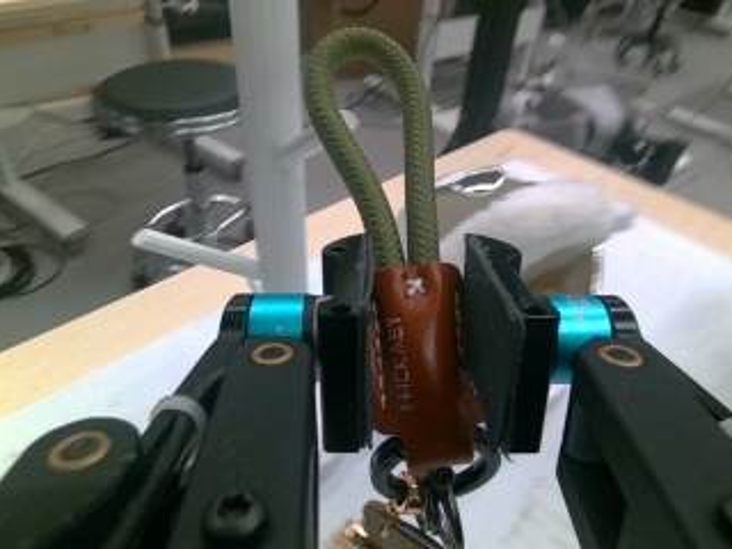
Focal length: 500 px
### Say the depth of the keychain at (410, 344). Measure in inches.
3.8 inches

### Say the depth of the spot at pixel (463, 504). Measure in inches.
10.7 inches

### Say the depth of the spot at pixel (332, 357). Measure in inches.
3.2 inches

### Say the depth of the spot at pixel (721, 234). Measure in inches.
20.0 inches

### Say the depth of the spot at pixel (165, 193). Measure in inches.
63.2 inches

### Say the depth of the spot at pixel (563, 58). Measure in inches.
115.5 inches

